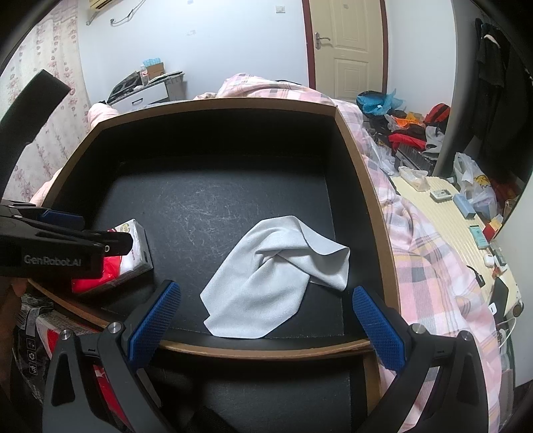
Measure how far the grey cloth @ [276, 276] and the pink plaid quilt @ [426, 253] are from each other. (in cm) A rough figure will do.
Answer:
16 cm.
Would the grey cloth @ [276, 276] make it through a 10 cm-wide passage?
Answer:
Yes.
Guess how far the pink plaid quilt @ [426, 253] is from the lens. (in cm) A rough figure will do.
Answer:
16 cm.
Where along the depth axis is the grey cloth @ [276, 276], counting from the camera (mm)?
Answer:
173 mm.
